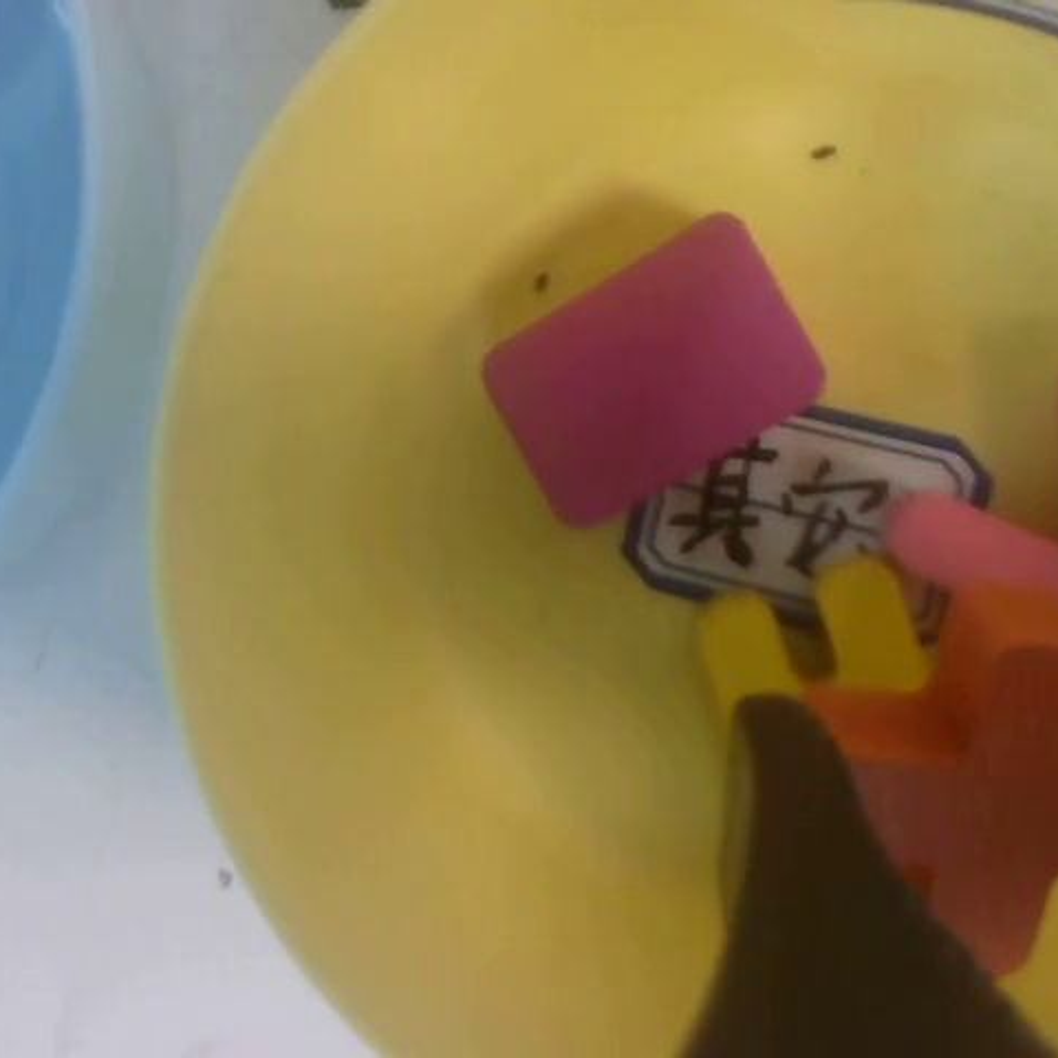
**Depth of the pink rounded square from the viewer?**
~5.7 in

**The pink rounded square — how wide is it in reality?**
~0.9 in

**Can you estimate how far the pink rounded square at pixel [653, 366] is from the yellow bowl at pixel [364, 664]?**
~1.8 in

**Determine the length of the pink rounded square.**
~1.3 in

